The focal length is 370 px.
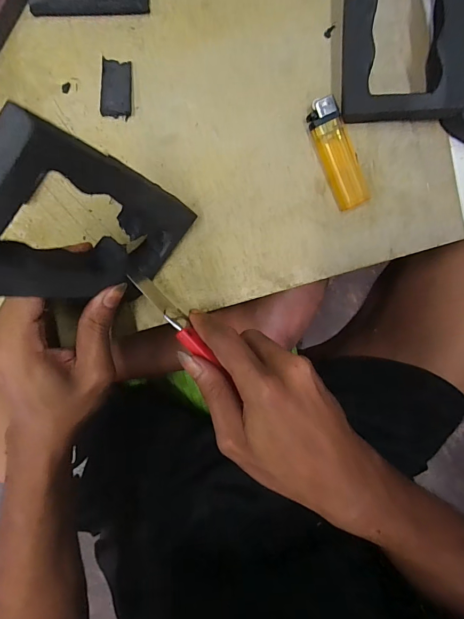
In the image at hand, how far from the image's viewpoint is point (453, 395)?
1.251 feet

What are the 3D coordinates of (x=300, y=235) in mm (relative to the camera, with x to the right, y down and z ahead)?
(54, -58, 293)

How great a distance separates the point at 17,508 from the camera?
0.260 m

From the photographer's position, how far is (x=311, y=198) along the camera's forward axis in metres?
0.290

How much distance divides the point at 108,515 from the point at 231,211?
349 millimetres

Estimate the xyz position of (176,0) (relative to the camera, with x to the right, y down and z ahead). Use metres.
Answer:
(-0.040, -0.223, 0.269)

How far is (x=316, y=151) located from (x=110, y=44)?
0.554 feet

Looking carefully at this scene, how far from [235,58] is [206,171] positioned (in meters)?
0.083

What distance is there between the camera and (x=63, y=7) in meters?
0.262

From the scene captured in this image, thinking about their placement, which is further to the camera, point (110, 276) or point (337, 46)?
point (337, 46)

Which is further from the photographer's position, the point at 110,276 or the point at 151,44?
the point at 151,44

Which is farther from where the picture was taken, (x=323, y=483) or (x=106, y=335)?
(x=106, y=335)

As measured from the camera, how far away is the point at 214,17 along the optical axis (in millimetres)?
272

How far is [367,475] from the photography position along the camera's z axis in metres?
0.231

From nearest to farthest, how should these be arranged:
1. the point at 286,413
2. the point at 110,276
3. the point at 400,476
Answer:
the point at 286,413 → the point at 110,276 → the point at 400,476

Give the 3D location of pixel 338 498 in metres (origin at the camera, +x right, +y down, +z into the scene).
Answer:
(0.063, 0.111, 0.220)

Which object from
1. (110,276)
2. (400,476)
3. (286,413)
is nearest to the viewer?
(286,413)

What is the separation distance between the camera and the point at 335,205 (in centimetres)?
29.0

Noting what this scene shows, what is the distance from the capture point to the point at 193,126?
281 millimetres

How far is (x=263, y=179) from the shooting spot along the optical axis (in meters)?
0.286

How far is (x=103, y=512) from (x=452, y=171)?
469 millimetres

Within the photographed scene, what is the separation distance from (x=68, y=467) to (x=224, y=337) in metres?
0.162

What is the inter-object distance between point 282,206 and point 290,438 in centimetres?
17.0
